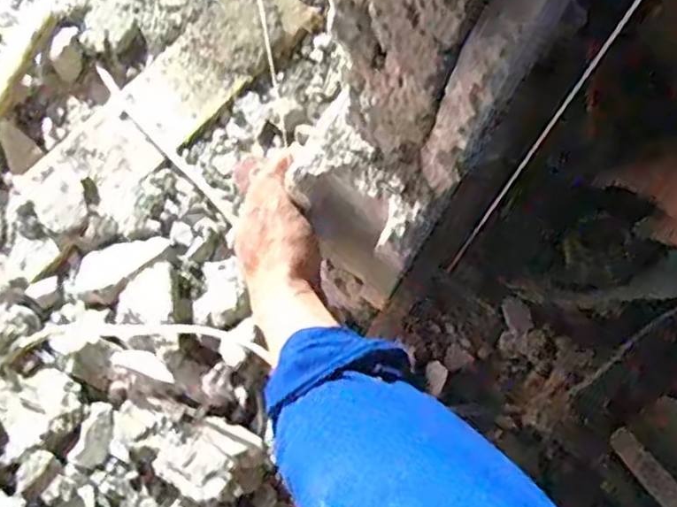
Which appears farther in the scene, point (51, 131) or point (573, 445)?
point (51, 131)

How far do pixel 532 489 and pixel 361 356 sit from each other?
0.358ft

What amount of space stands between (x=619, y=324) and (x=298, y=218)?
35.3 centimetres

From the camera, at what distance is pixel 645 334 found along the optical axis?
2.079ft

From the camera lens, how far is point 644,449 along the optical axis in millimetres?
590

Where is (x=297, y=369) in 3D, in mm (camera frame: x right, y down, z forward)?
(-21, 61, 364)

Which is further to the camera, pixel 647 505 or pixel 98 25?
pixel 98 25

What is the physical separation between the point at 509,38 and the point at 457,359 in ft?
1.355

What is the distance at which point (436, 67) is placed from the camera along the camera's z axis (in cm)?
30.6

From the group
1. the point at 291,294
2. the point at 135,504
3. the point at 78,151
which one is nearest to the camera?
the point at 291,294

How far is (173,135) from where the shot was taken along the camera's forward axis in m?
0.752

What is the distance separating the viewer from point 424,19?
0.276 m

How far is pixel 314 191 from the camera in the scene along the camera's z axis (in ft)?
1.433

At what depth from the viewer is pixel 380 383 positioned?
1.135 ft

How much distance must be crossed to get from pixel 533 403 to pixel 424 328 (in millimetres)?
118

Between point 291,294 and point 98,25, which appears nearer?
point 291,294

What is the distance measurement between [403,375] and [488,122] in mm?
134

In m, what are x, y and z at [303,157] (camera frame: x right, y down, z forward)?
(-0.022, -0.061, 0.431)

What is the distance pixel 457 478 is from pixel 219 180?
51.5 centimetres

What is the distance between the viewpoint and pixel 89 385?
670 millimetres

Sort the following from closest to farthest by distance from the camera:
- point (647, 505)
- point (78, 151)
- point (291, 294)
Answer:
point (291, 294)
point (647, 505)
point (78, 151)

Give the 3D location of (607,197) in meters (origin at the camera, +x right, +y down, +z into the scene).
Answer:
(0.252, -0.052, 0.647)

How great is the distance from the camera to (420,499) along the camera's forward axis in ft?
0.910
